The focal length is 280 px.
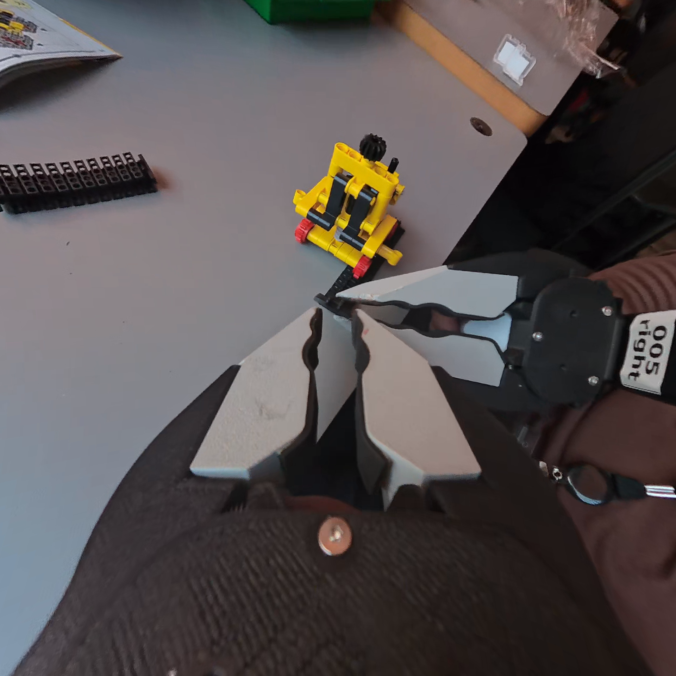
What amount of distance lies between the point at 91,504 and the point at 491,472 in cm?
15.1

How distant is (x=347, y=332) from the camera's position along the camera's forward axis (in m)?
0.189

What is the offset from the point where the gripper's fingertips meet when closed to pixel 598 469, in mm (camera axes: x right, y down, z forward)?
(202, 117, 68)

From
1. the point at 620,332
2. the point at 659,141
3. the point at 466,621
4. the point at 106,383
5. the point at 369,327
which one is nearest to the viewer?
the point at 466,621

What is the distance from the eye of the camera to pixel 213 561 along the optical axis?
4.7 centimetres

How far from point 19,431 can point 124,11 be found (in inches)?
13.47

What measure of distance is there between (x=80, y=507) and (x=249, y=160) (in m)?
0.235

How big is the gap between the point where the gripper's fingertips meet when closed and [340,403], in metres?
0.056

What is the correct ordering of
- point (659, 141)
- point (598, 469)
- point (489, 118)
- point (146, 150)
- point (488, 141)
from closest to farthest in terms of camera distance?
point (146, 150)
point (598, 469)
point (488, 141)
point (489, 118)
point (659, 141)

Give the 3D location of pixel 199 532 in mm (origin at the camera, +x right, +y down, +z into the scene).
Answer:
(-25, 34, 50)

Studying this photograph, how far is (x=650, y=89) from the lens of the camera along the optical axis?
0.821 metres

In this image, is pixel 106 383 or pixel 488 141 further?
pixel 488 141

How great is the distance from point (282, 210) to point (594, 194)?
3.315ft

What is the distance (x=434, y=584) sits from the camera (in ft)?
0.145

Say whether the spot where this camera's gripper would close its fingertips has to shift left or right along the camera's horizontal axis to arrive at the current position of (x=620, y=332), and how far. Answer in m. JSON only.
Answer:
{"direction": "right", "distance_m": 0.157}

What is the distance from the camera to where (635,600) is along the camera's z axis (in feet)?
0.598

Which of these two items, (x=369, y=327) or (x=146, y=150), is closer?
(x=369, y=327)

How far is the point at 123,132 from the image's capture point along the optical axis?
0.193 metres

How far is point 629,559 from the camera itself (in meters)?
0.196

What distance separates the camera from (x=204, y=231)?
0.184 meters

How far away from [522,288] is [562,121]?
124.23 inches

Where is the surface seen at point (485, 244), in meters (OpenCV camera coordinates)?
(0.453, -0.288, 0.870)

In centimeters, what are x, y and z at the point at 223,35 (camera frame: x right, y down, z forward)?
(-11.0, -29.0, 27.2)

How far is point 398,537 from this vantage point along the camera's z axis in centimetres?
5.0

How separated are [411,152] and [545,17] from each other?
655mm

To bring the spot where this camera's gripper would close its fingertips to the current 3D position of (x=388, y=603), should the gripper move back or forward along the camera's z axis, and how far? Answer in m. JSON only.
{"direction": "back", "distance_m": 0.110}
